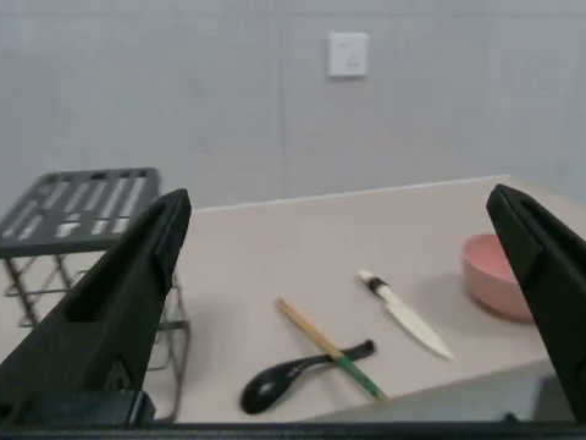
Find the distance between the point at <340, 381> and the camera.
412 millimetres
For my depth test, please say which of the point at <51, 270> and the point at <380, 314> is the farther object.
The point at <51, 270>
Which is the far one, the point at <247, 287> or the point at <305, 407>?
The point at <247, 287>
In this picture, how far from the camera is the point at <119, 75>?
761 millimetres
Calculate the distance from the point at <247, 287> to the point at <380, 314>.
199 millimetres
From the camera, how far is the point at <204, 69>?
789 millimetres
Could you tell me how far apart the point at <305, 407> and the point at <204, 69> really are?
649 millimetres
